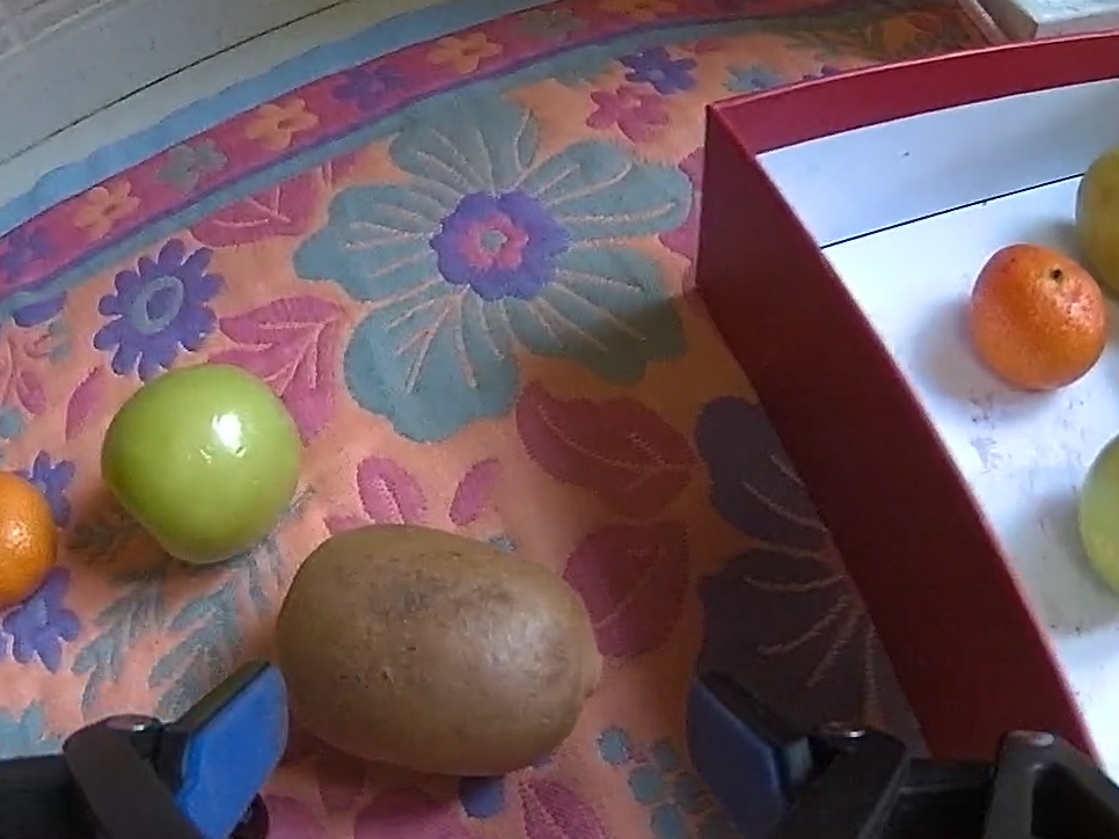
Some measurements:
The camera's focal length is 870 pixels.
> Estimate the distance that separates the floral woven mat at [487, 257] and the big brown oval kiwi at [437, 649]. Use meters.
Just about 0.14 m.
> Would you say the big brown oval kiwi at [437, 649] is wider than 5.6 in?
no
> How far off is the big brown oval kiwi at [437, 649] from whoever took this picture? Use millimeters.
Approximately 159 mm.
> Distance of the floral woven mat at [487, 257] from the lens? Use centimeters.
Close to 26 cm.
